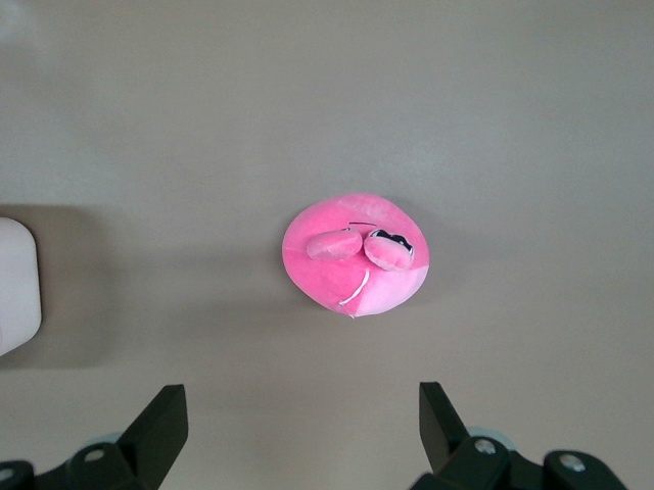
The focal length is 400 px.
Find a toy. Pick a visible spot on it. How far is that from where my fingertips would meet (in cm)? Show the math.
Where the fingertips would meet: at (303, 390), depth ≈ 16.4 cm
Toy: at (355, 252), depth ≈ 42.2 cm
Ahead = object depth - fingertip depth = 42.2 - 16.4 = 25.8 cm
Right of the fingertips ≈ 3.8 cm
Down from the fingertips ≈ -5.3 cm
Total distance = √(ahead² + right² + down²) = √(25.8² + 3.8² + (-5.3)²) = 26.6 cm
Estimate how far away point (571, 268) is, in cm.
58.2
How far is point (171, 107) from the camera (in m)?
0.57
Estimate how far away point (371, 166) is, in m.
0.57
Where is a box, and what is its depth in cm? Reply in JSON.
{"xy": [16, 287], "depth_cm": 53.4}
